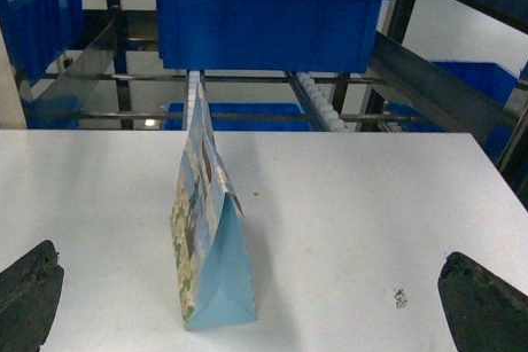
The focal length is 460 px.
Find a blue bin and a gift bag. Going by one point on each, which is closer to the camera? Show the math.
Blue bin: at (224, 21), depth ≈ 89.9 cm
Gift bag: at (214, 265), depth ≈ 30.8 cm
Comparison: 30.8 < 89.9
Answer: gift bag
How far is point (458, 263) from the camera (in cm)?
9.6
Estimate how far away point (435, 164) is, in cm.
52.5
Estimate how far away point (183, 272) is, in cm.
37.3
